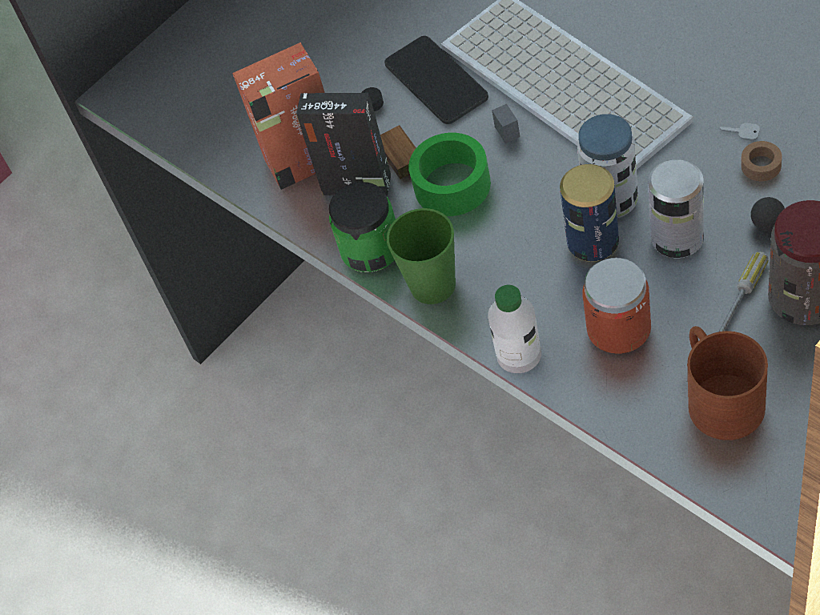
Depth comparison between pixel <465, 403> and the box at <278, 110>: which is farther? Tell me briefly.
Of pixel <465, 403> and the box at <278, 110>, the one farther from the camera is pixel <465, 403>.
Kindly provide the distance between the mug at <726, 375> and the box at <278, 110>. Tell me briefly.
The straight-line distance between the mug at <726, 375> and the box at <278, 110> is 0.66 m.
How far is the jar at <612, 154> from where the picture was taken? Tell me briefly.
The distance between the lens and the jar at <612, 154> is 1.91 m.
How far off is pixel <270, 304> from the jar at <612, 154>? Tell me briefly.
As the crow flies, the jar at <612, 154> to pixel <270, 304> is 1.15 m.
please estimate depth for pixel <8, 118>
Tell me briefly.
The z-distance from the camera to pixel <8, 118> is 3.30 m.
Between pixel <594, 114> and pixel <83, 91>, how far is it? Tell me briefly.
From pixel <83, 91> to pixel <594, 114> it is 0.75 m.
